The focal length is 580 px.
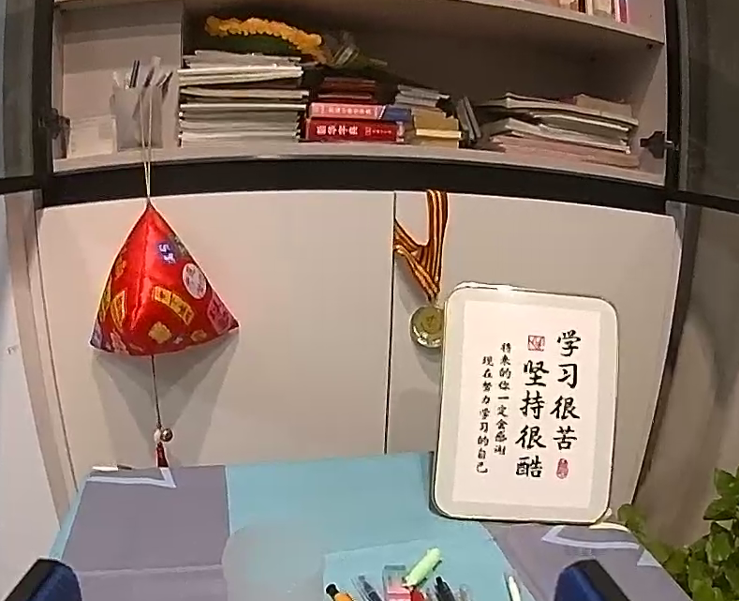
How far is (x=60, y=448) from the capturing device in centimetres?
79.9

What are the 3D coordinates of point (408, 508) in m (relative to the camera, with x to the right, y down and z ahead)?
(0.043, 0.216, 0.573)

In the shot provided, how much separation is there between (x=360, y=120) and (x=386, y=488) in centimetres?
51.3

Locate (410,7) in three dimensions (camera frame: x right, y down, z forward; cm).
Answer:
(7.5, -49.1, 86.8)

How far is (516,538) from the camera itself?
0.522 m

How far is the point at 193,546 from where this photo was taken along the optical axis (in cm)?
48.8

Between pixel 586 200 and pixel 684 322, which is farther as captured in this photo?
pixel 684 322

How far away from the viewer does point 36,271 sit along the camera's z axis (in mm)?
740

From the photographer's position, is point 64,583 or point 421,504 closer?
point 64,583

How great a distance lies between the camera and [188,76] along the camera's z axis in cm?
79.5

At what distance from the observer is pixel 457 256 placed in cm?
86.4

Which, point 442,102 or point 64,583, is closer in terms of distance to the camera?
point 64,583

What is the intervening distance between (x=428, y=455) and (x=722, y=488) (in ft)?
1.291

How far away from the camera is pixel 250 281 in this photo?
0.811 m

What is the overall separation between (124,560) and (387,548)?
25.0 centimetres

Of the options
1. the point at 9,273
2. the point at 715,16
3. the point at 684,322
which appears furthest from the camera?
the point at 684,322

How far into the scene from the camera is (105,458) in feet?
2.705

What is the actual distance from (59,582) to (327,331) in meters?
0.764

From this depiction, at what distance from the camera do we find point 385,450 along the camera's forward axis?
3.002ft

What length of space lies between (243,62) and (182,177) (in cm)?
21.1

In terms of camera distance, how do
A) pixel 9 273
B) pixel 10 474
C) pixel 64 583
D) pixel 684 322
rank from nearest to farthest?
pixel 64 583
pixel 9 273
pixel 10 474
pixel 684 322

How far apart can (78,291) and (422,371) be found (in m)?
0.539

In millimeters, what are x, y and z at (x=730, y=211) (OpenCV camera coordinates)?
(577, -167, 788)
